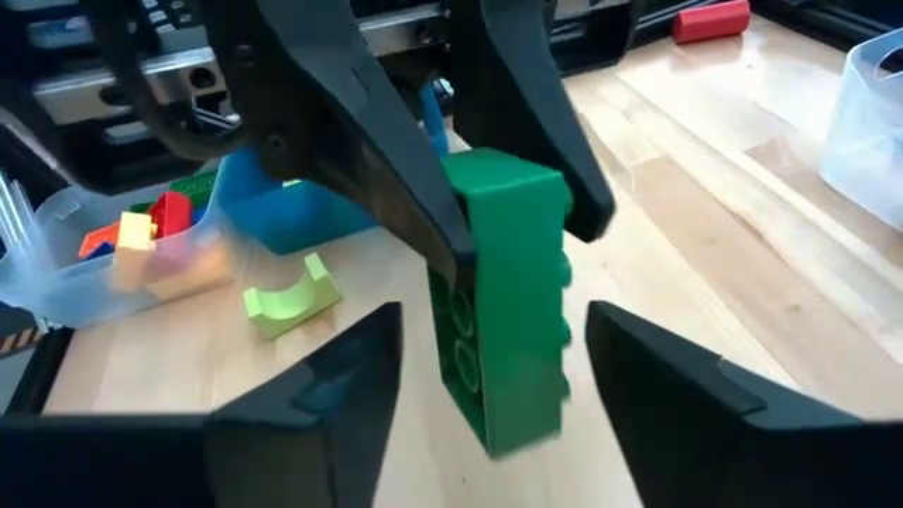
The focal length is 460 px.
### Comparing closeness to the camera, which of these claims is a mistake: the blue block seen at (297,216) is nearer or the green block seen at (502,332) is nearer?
the blue block is nearer

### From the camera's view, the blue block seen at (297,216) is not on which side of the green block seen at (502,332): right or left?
right

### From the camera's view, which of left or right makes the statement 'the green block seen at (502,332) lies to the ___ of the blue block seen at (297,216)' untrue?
left

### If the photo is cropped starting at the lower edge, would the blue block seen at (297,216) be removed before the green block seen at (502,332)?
no

